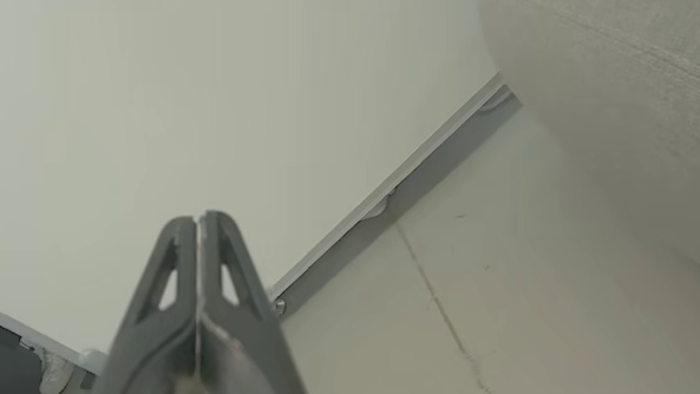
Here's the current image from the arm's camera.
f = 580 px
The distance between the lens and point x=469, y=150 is 85 cm.
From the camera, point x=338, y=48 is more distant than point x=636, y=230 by 10 cm.
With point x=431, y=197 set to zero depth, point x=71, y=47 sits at -23 cm.
